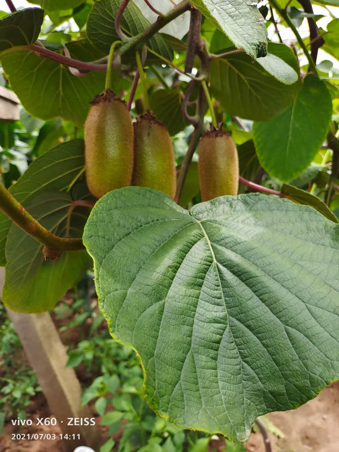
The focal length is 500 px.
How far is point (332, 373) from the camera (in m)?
0.262
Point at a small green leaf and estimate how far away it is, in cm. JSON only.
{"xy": [295, 132], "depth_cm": 46.5}
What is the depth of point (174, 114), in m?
0.534
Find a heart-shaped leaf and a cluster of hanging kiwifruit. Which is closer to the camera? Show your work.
Heart-shaped leaf: pixel (31, 263), depth ≈ 40.7 cm
Cluster of hanging kiwifruit: pixel (149, 153), depth ≈ 34.5 cm
Compare the depths: 34.5 < 40.7
Answer: cluster of hanging kiwifruit
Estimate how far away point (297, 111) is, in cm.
46.9
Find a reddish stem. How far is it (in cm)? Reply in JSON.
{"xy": [65, 59], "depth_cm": 36.7}
